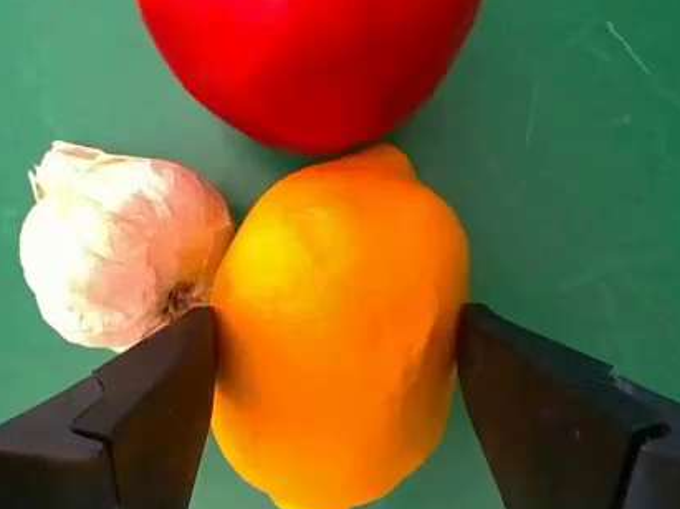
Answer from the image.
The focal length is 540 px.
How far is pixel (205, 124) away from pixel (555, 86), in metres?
I get 0.086 metres.

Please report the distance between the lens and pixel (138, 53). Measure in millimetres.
Close to 130 millimetres.

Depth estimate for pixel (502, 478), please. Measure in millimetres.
93 millimetres.

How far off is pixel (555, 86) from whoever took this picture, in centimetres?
Roughly 13.5 centimetres.

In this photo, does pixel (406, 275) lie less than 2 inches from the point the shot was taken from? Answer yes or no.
no

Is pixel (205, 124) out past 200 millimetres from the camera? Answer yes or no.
no

